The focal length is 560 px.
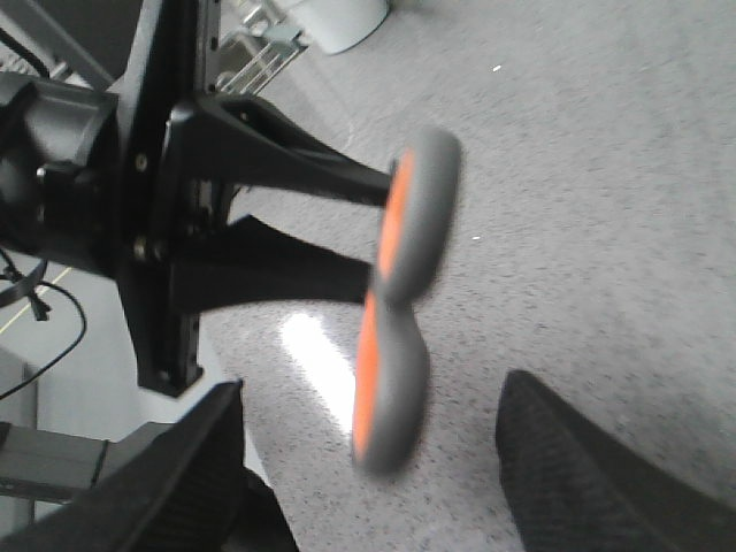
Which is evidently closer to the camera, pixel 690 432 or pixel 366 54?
pixel 690 432

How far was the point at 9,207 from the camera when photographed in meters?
0.192

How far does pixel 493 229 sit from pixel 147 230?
347 millimetres

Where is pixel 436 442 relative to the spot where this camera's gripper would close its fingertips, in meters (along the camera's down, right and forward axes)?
(0.090, 0.043, 0.268)

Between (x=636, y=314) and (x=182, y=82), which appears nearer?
(x=182, y=82)

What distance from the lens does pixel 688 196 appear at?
404 millimetres

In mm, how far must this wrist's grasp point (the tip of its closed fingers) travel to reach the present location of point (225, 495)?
33

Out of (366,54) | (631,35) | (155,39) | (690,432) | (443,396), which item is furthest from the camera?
(366,54)

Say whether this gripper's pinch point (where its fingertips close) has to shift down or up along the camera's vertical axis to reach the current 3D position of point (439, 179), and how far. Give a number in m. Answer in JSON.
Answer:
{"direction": "up", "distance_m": 0.049}

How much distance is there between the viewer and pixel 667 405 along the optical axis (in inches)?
12.60

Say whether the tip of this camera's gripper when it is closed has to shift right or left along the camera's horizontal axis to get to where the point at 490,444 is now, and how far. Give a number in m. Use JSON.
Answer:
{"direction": "right", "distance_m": 0.075}

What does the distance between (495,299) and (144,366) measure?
285mm

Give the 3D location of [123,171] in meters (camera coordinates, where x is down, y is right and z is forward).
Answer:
(-0.029, -0.079, 0.179)

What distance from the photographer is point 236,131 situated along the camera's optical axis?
17.9 cm

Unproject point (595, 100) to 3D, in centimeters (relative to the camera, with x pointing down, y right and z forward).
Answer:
(-15.2, 20.7, 52.8)

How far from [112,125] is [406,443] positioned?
141 millimetres

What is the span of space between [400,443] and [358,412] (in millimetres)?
13

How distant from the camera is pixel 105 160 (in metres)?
0.179

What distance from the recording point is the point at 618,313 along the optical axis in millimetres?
373

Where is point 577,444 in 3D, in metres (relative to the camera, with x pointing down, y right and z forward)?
(0.027, 0.030, 0.083)

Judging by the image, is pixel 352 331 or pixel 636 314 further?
pixel 352 331

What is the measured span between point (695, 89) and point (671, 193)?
11.8cm

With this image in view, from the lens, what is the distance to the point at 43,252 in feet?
0.647

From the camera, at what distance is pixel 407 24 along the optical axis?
90.3cm

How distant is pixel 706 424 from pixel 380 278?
0.883ft

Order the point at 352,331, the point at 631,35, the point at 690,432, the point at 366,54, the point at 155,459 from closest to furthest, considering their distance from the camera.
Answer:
the point at 155,459 → the point at 690,432 → the point at 352,331 → the point at 631,35 → the point at 366,54

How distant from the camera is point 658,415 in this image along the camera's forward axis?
12.57 inches
